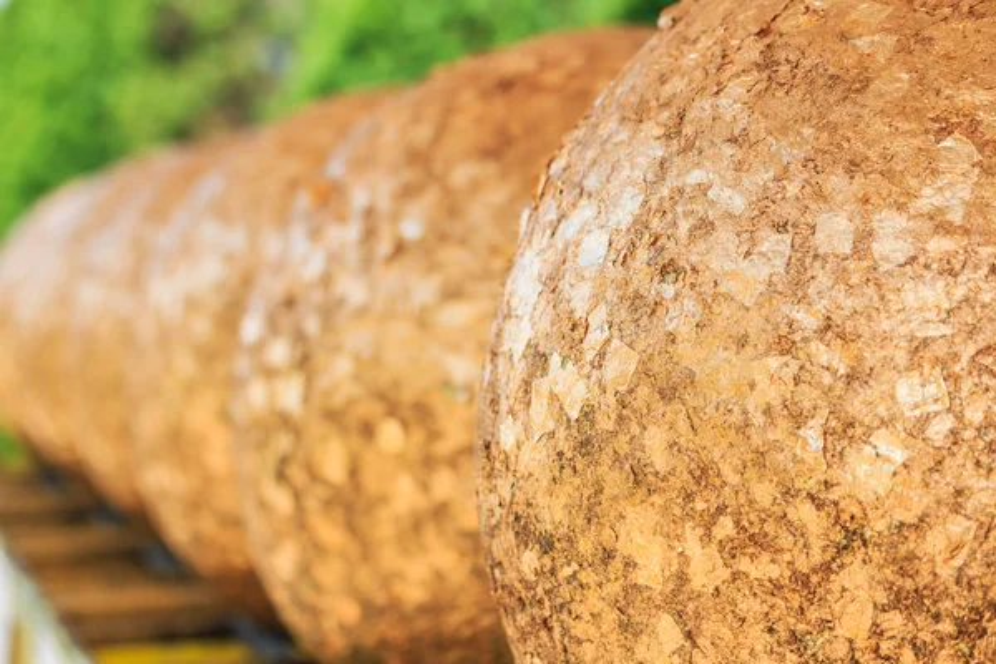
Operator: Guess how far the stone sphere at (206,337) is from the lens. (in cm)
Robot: About 178.6 centimetres
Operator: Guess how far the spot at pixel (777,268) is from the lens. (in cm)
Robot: About 105.0 centimetres
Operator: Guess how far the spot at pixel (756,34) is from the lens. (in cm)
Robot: About 111.1 centimetres
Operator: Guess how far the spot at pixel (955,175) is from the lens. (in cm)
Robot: About 103.7 centimetres
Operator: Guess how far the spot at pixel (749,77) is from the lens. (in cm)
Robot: About 109.7 centimetres
